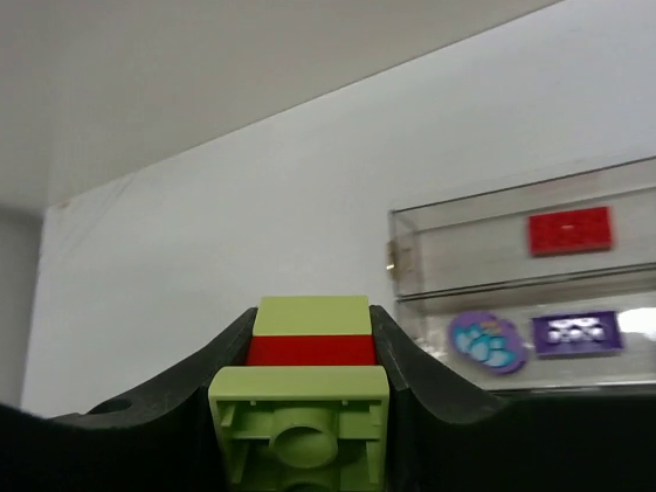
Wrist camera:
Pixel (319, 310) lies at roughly 13.0 cm from the camera.
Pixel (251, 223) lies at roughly 57.4 cm from the camera.
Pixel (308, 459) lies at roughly 8.8 cm from the camera.
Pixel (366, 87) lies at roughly 53.9 cm from the camera.
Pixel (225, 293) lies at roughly 56.8 cm from the camera.
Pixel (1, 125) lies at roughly 58.0 cm from the camera.
